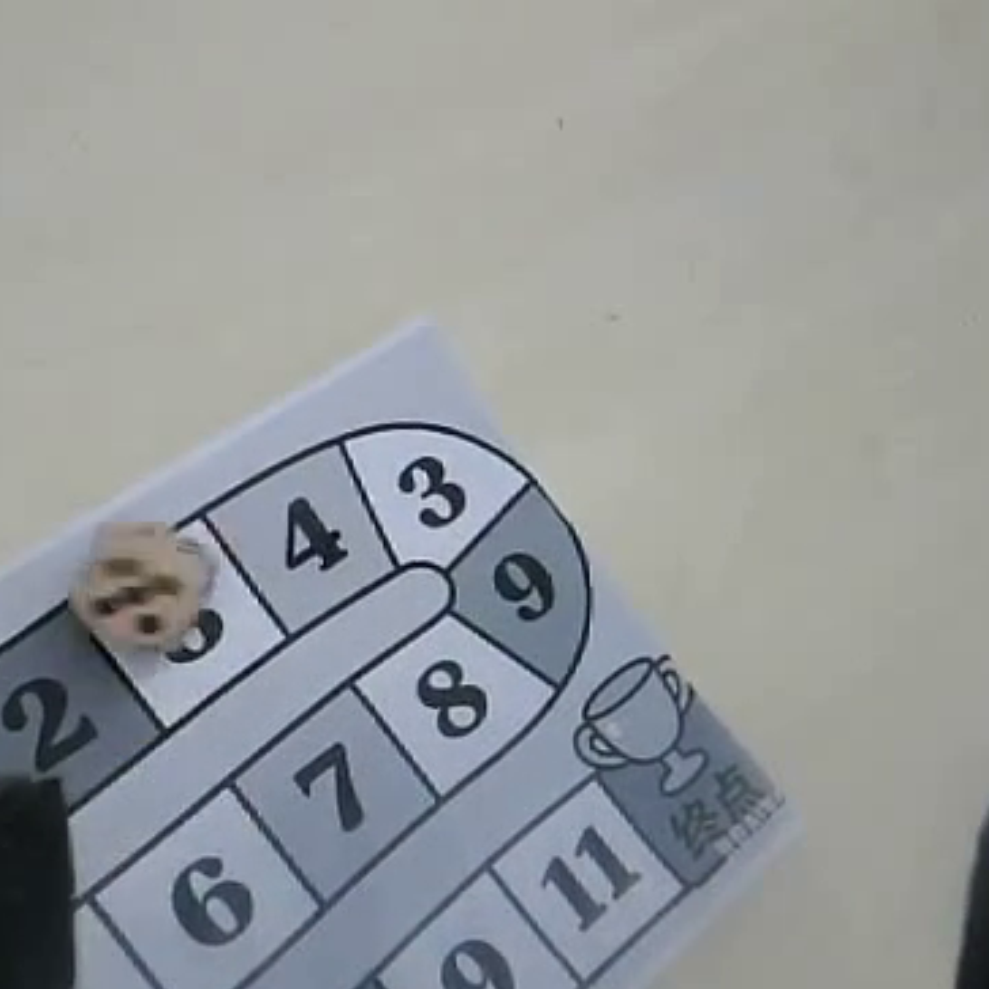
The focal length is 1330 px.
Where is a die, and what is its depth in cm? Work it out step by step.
Pixel: (139, 596)
Edge pixels: (118, 644), (167, 529)
Apparent size = sqrt((167 - 118)^2 + (644 - 529)^2) = 125 px
Real size ≈ 3.6 cm
Depth = focal length * real size / apparent size = 1330 * 3.6 / 125 = 38.3 cm
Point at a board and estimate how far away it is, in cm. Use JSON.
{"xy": [398, 827], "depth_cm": 38.9}
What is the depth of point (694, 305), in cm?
48.1
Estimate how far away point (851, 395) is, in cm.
49.6
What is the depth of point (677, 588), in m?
0.446
